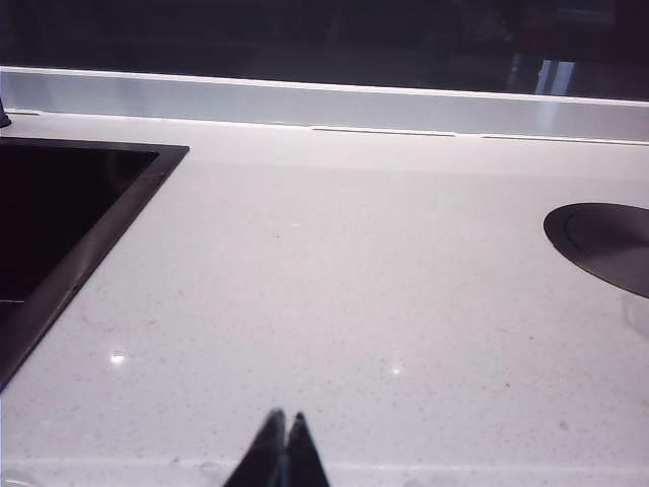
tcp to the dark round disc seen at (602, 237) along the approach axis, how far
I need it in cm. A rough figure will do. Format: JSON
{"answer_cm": 28}

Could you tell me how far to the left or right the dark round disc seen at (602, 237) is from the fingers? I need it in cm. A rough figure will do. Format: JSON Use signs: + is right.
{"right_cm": 23}

